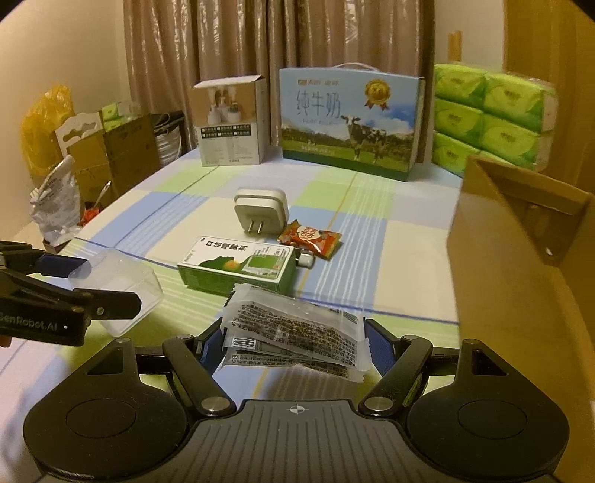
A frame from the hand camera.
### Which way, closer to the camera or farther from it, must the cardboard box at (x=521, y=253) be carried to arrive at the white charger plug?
farther

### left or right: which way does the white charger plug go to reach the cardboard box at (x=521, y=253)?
right

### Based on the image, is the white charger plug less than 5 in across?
yes

